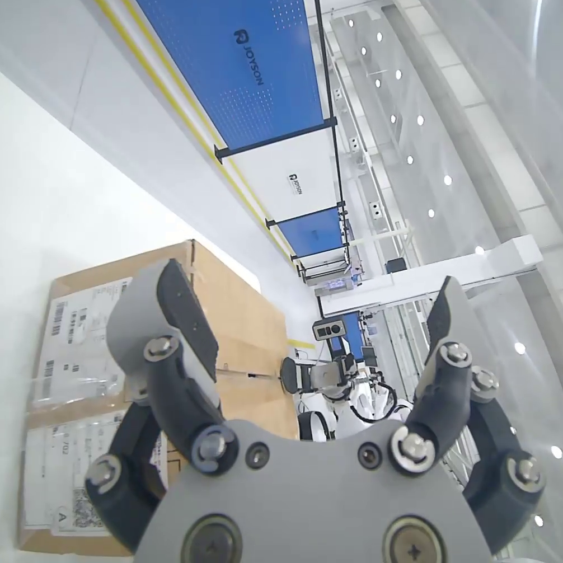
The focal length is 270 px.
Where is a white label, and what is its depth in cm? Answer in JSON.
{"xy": [78, 366], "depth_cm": 22.6}
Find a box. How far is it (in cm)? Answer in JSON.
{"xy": [78, 403], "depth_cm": 21.3}
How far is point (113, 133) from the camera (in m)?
1.236
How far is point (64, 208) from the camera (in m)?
0.294
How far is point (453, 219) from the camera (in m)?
7.787
